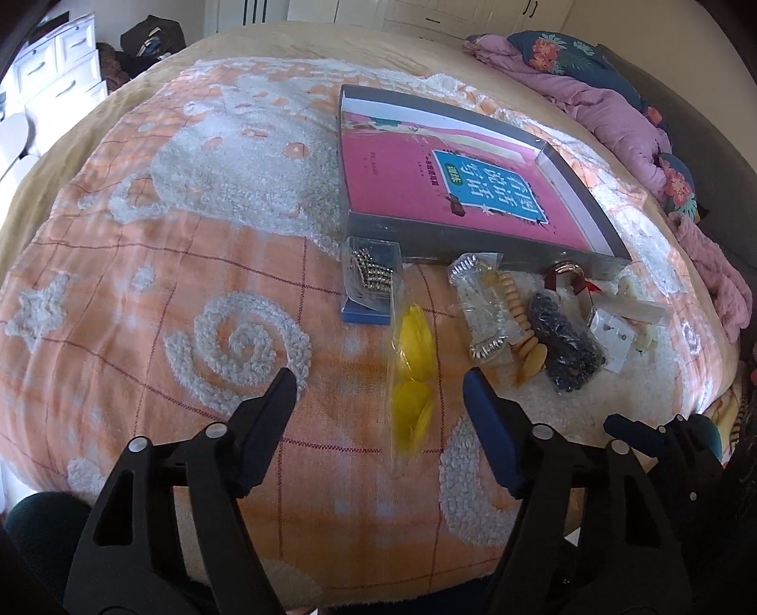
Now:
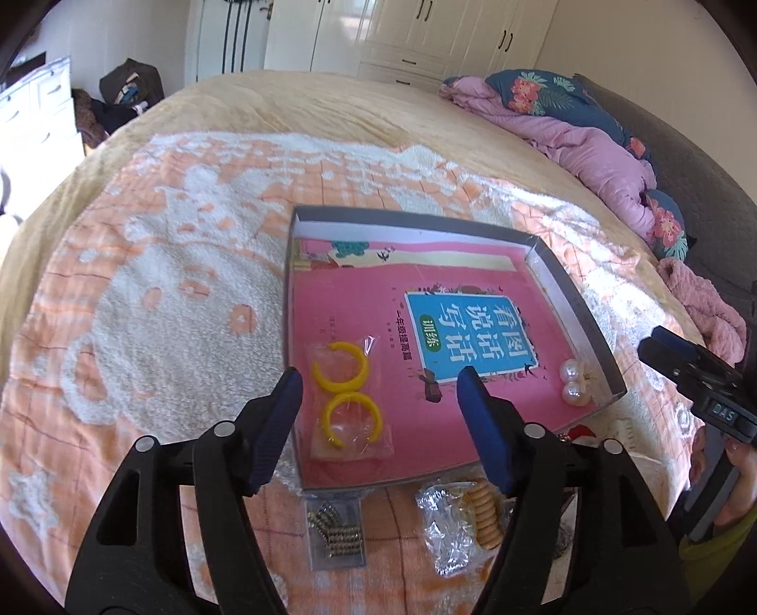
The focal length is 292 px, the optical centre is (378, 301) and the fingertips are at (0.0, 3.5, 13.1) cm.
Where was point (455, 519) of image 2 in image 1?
[485, 297]
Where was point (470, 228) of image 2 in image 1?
[487, 122]
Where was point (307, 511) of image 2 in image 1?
[349, 251]
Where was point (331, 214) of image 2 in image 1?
[372, 94]
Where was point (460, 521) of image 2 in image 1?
[491, 300]
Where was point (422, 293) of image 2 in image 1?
[446, 152]
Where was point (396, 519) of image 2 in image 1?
[430, 294]
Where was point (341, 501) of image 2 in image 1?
[382, 242]
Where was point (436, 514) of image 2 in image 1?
[468, 288]
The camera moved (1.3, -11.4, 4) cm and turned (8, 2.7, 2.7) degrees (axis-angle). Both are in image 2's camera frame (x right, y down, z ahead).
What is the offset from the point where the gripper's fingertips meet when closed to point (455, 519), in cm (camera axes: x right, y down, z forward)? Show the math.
Same point in image 1: (485, 297)
Lens distortion: too large to triangulate
Estimated depth ≈ 13.1 cm
Right of the camera ≈ 4.5 cm
Down from the camera ≈ 12.7 cm
Offset = (right, down, depth) − fingertips = (4.5, 12.7, 13.1) − (0.0, 3.5, 13.1) = (4.5, 9.2, 0.0) cm
Would closing now pinch that exact spot? no
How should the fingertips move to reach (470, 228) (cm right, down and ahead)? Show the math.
Same point in image 1: (487, 122)
Lens distortion: too large to triangulate
Estimated depth ≈ 30.8 cm
Right of the camera ≈ 10.4 cm
Down from the camera ≈ -8.2 cm
Offset = (right, down, depth) − fingertips = (10.4, -8.2, 30.8) − (0.0, 3.5, 13.1) = (10.4, -11.7, 17.7) cm
Would closing now pinch that exact spot? no
